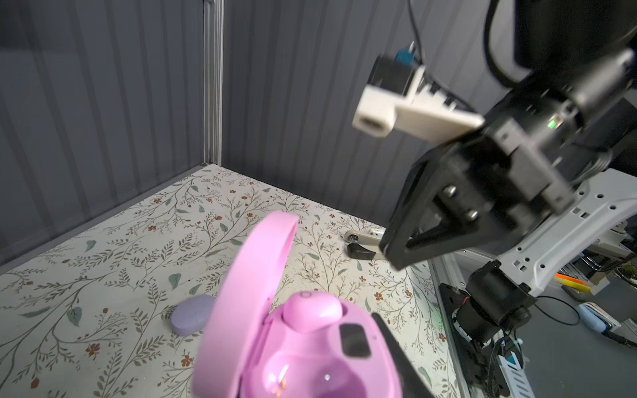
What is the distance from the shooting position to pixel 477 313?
0.405 metres

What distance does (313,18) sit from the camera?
21.47 inches

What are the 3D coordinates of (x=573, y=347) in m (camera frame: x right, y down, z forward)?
(0.555, 0.304, 0.485)

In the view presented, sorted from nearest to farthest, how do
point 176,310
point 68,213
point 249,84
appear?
point 176,310
point 68,213
point 249,84

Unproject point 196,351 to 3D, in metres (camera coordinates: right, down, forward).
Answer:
(-0.170, 0.200, 0.311)

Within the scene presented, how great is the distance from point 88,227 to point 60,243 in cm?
4.8

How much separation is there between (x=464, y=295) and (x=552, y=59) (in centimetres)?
51.6

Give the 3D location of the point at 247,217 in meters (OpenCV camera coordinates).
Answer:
(-0.180, 0.045, 0.564)

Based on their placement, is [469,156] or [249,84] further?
[249,84]

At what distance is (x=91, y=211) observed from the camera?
458 mm

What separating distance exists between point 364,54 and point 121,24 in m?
0.497

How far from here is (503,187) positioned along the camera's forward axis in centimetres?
13.1

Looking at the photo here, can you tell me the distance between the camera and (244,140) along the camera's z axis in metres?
0.733

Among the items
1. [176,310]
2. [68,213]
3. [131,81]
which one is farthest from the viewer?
[131,81]

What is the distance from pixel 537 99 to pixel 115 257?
57.7 centimetres

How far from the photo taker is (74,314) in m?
0.310

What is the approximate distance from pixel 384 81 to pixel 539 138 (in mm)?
100

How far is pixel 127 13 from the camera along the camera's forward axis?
0.411 meters

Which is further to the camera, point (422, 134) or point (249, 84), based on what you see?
point (249, 84)

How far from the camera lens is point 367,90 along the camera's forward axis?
0.153 m

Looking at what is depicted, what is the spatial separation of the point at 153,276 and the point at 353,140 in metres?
0.546

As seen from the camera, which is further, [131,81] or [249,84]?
[249,84]

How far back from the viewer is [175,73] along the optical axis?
544 millimetres
